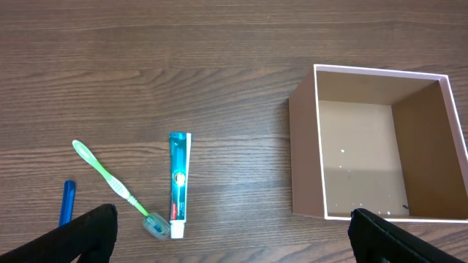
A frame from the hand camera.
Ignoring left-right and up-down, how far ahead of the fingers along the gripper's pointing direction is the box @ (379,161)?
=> ~25.0 centimetres
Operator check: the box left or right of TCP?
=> right
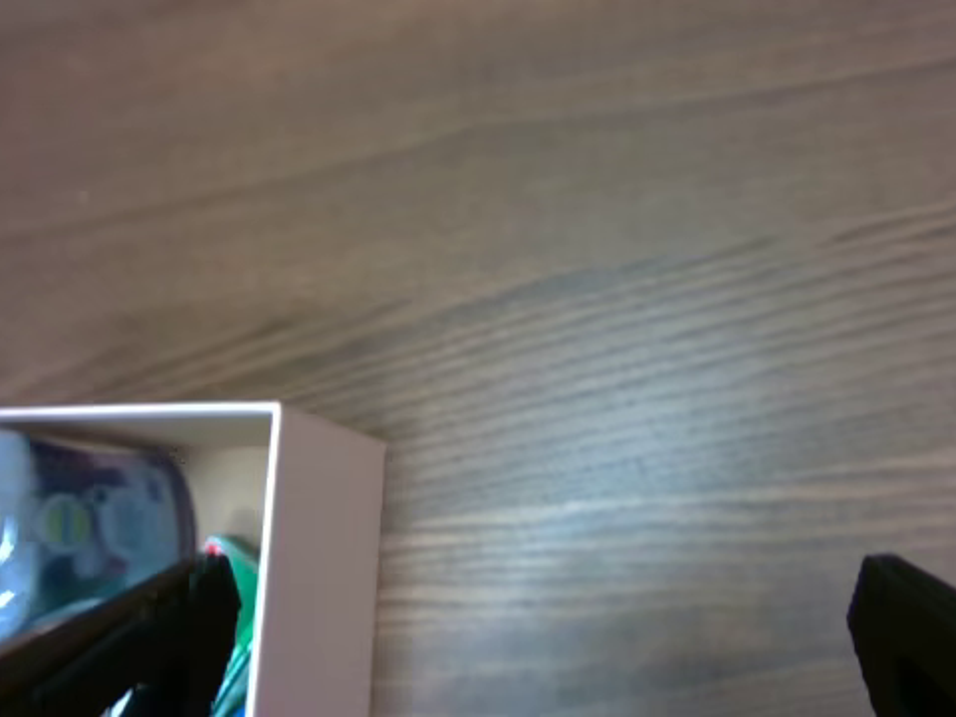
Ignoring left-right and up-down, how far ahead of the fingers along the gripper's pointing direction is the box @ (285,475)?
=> ~12.5 centimetres
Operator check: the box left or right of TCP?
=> left
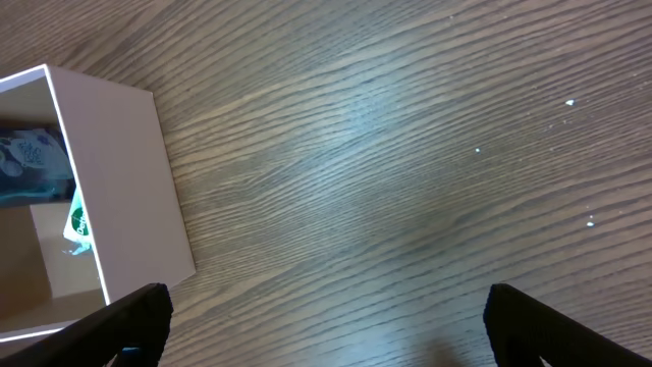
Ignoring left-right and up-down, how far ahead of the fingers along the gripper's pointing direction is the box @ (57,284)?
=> ~21.0 centimetres
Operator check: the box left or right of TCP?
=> left
